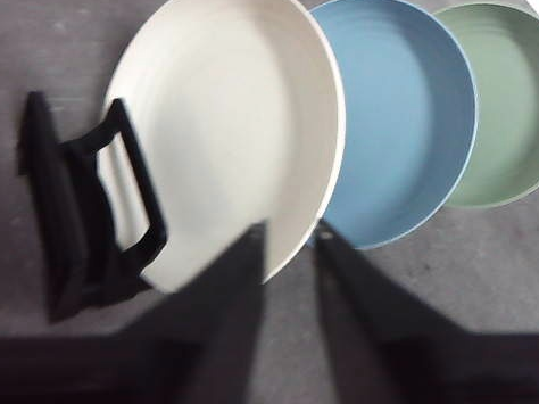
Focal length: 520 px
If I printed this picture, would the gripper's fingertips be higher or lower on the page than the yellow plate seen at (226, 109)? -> The gripper's fingertips are lower in the picture.
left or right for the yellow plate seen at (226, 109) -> Looks like left.
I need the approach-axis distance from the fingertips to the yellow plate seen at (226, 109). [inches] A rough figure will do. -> 9 inches or so.
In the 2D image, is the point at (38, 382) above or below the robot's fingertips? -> The point at (38, 382) appears below the robot's fingertips in the 2D image.
